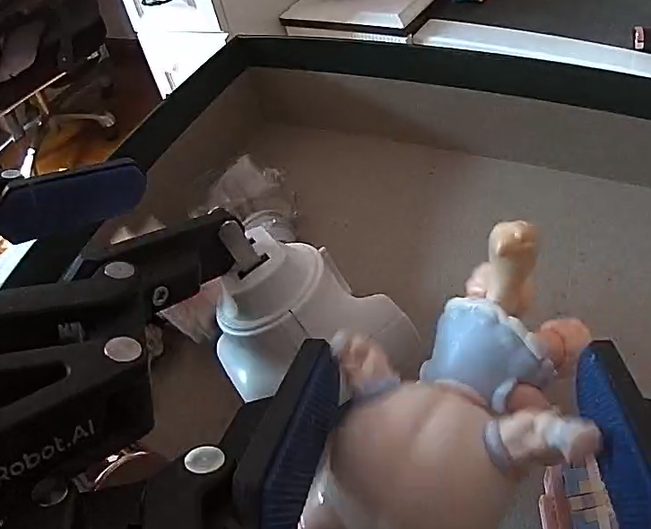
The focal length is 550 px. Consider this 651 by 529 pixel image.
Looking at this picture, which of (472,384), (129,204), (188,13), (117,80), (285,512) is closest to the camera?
(285,512)

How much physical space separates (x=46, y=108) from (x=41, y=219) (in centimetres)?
189.5

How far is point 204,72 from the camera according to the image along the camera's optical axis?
0.25m

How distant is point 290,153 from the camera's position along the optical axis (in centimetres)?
27.5

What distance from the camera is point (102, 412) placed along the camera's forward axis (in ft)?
0.28

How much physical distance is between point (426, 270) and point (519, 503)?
3.81 inches

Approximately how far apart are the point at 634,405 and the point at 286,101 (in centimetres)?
23.7

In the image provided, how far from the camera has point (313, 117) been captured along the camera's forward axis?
0.28 metres

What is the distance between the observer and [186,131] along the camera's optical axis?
252mm

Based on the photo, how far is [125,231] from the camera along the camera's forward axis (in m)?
0.23

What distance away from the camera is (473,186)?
0.23 m

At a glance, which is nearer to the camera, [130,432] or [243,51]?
[130,432]

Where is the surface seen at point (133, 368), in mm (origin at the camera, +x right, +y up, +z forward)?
(-34, -18, 91)

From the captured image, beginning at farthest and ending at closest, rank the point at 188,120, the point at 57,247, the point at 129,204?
the point at 188,120 → the point at 57,247 → the point at 129,204

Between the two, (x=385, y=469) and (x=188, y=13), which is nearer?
(x=385, y=469)

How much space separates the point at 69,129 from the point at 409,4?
1.42 m

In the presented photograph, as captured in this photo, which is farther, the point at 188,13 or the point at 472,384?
the point at 188,13

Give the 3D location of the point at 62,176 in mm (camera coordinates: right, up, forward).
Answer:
(-83, 25, 156)

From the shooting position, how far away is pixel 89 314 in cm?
10.5

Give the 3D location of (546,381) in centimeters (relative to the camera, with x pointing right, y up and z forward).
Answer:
(4.6, -2.6, 10.9)

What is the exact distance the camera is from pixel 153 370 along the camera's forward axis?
0.21m

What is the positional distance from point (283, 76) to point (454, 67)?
9.0 centimetres

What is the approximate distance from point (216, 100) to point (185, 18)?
2.849 ft
